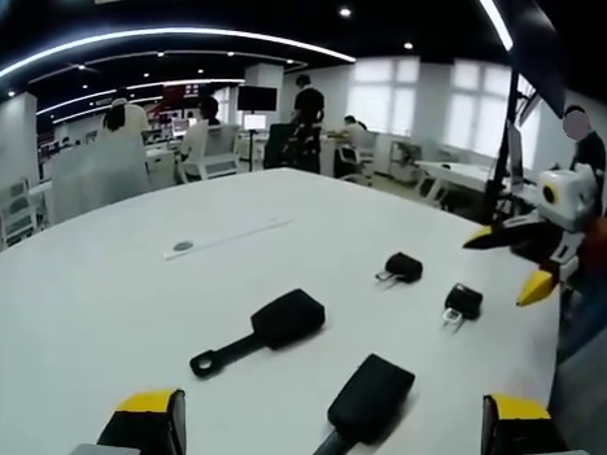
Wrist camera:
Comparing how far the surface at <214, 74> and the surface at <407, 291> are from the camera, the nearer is the surface at <407, 291>.
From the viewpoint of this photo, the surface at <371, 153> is fifteen feet away.
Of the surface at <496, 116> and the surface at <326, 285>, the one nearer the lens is the surface at <326, 285>.
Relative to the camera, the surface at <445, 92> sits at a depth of eleven feet.
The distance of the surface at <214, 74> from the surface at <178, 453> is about twenty-three feet.
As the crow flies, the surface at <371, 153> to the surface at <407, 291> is fifteen feet.
